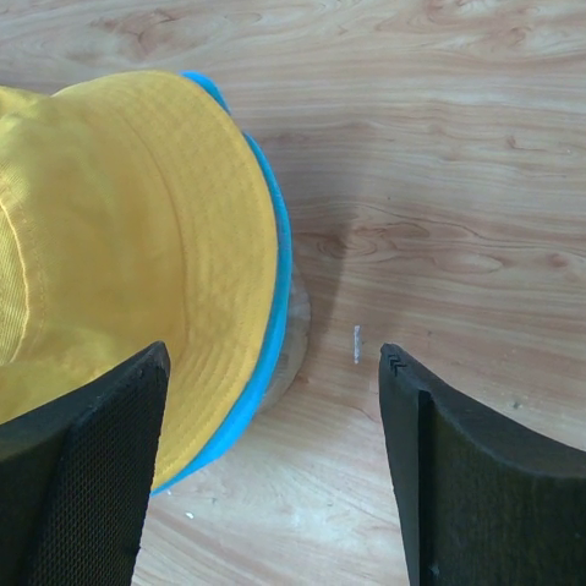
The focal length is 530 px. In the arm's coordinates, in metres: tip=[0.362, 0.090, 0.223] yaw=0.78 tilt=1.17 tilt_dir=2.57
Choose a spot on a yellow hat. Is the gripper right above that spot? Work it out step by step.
Yellow hat: pixel (43, 228)
Spot straight below the gripper: (440, 393)
Offset right in the image: about -0.084 m
Offset up in the image: about 0.048 m
Image right, in the arm's axes = (cos(yaw), sin(yaw)) = (cos(0.78), sin(0.78)) = (0.711, 0.703)
Image up, in the arm's axes = (-sin(yaw), cos(yaw)) = (-0.703, 0.711)
Move = offset right * image right + offset up * image up = -0.084 * (0.711, 0.703) + 0.048 * (-0.703, 0.711) = (-0.093, -0.025) m
Goal = tip + move = (0.362, 0.090) + (-0.093, -0.025) = (0.269, 0.065) m
Length of the move = sqrt((-0.093)^2 + (-0.025)^2) = 0.096 m
Lined up (within 0.02 m)? 0.096 >= 0.02, so no
